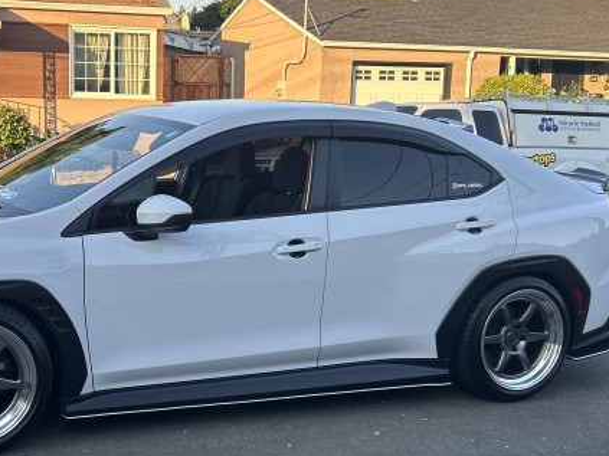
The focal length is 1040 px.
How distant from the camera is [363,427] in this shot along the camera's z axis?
552 centimetres

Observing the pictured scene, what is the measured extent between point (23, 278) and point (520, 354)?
2.97 metres

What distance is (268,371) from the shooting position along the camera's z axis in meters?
5.30

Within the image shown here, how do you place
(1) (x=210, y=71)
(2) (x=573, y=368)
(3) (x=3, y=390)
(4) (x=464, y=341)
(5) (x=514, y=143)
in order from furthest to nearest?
1. (1) (x=210, y=71)
2. (5) (x=514, y=143)
3. (2) (x=573, y=368)
4. (4) (x=464, y=341)
5. (3) (x=3, y=390)

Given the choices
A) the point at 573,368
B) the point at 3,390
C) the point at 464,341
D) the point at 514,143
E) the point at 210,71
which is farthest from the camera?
the point at 210,71

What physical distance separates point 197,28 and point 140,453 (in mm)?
50317

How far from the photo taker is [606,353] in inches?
268

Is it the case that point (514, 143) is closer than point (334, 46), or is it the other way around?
point (514, 143)

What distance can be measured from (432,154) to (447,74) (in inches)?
987

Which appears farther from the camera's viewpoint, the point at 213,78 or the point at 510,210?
the point at 213,78

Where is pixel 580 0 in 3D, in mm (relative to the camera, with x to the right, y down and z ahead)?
(9111, -7551, 36953)

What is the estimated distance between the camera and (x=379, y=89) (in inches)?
1174

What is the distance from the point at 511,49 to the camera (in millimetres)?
30372

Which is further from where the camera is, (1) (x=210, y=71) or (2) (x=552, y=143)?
(1) (x=210, y=71)

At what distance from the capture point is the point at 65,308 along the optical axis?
4.70m

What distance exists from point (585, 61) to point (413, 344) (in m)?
28.4

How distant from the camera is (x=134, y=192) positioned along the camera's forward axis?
4966 millimetres

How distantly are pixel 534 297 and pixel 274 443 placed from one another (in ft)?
6.01

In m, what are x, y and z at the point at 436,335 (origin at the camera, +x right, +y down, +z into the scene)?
(0.71, 0.59, 5.78)

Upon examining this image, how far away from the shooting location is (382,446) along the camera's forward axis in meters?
5.24

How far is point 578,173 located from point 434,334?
192 centimetres

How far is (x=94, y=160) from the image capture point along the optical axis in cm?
537

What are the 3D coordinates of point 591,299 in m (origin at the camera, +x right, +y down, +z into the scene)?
(1.63, 0.42, 6.25)
